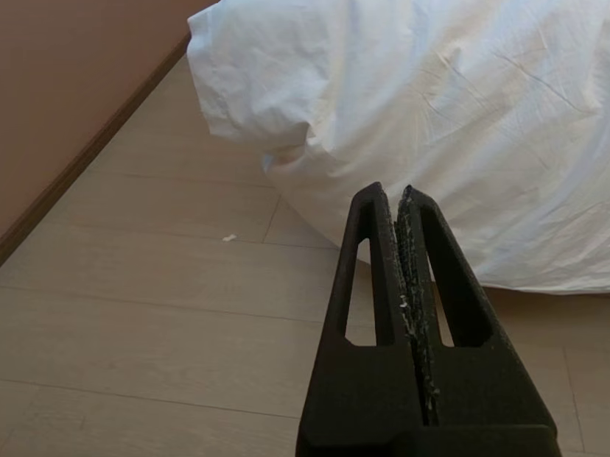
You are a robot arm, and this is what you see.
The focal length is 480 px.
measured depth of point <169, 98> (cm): 164
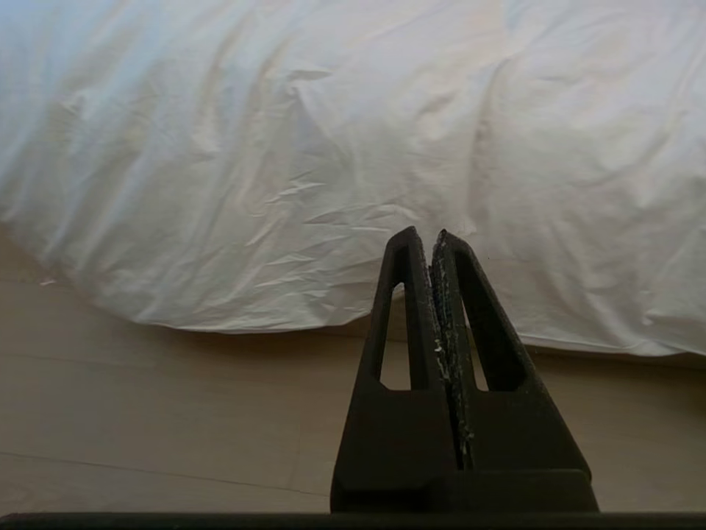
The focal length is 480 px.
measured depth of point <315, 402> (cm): 92
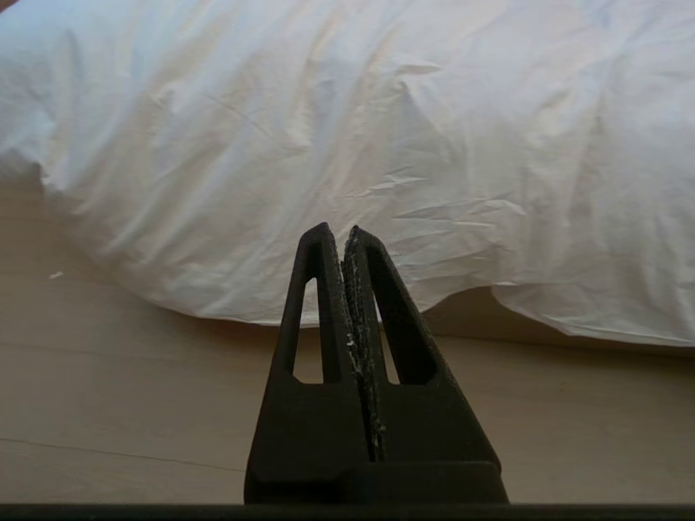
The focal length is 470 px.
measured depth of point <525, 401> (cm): 92
